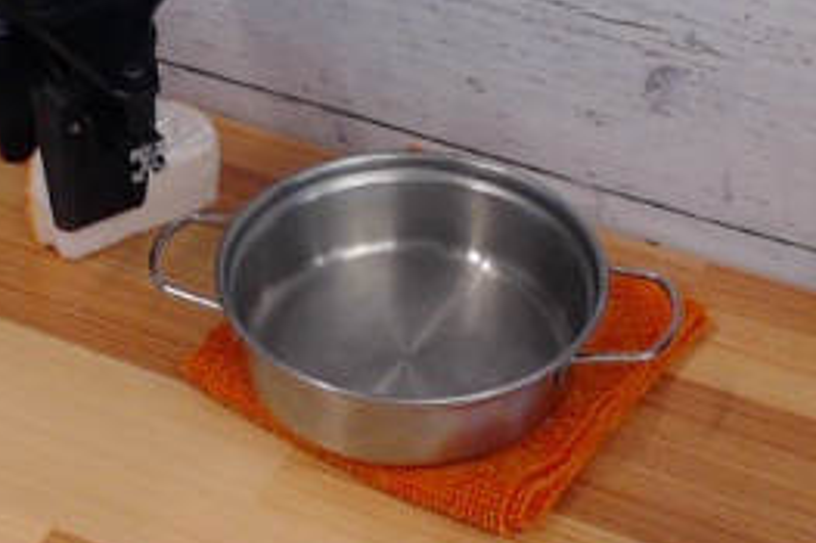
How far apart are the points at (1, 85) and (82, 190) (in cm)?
4.8
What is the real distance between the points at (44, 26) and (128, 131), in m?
0.034
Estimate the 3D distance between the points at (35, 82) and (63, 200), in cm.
4.5
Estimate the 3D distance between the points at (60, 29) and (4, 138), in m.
0.073
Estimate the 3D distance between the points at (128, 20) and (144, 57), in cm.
1.5
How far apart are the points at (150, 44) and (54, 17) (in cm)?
2.7
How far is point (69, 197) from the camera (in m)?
0.506
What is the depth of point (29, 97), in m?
0.536
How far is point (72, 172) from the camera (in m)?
0.496
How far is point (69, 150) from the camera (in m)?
0.489
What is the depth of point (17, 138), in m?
0.543
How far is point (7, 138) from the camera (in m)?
0.541
